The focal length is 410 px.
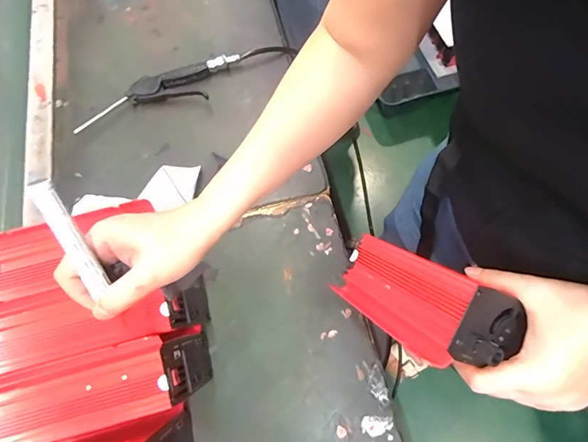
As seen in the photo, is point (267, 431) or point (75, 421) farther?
point (267, 431)

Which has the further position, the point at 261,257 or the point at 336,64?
the point at 261,257

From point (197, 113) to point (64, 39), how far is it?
289 millimetres

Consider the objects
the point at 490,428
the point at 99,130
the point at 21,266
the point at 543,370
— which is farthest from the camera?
the point at 490,428

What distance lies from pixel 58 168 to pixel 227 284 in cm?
31.8

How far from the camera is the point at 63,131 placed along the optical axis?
2.179ft

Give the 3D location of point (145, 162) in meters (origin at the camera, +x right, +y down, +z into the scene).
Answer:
(-0.222, -0.088, 0.644)

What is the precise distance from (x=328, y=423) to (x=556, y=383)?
27.3 centimetres

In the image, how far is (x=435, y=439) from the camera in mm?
1072

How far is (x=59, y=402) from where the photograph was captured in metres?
0.38

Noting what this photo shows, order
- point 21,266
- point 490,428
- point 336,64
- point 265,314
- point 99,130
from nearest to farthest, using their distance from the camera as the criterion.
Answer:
point 336,64, point 21,266, point 265,314, point 99,130, point 490,428

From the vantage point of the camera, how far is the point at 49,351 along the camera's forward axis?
0.41 meters

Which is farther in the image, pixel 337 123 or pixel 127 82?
pixel 127 82

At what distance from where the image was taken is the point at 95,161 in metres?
0.65

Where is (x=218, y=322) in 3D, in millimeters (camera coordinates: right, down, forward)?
(-95, 129, 532)

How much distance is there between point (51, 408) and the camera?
38.2cm

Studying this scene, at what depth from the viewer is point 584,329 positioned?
0.881ft

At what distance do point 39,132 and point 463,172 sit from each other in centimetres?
63.8

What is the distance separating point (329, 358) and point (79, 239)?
320 millimetres

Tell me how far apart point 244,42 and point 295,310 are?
0.47m

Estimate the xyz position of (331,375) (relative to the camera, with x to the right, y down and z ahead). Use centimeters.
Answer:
(4.6, 18.7, 49.4)

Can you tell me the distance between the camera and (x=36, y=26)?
0.77 meters

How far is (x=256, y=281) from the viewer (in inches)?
21.83
